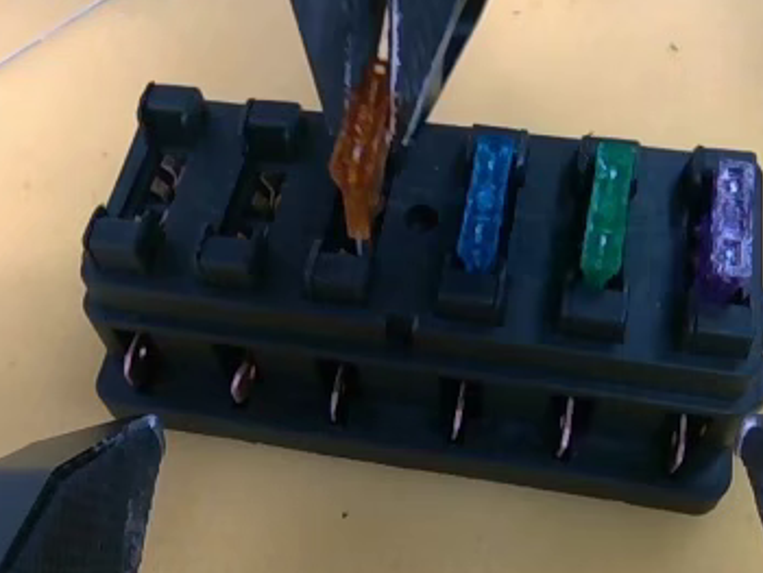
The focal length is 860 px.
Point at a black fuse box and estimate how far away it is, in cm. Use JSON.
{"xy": [249, 325], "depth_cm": 12.1}
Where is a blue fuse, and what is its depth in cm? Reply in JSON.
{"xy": [478, 247], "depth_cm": 11.4}
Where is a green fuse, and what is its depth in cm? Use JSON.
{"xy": [609, 214], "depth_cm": 11.4}
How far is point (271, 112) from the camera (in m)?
0.126
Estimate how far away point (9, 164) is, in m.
0.168
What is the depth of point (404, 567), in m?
0.125
